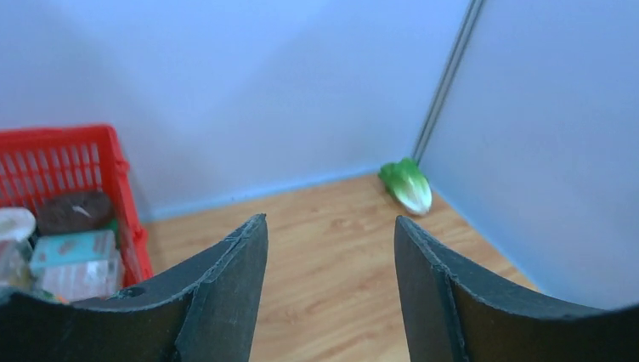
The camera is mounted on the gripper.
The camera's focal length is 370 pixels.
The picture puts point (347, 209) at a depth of 984 mm.
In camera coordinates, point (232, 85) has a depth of 770 mm.
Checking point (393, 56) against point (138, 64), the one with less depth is point (138, 64).
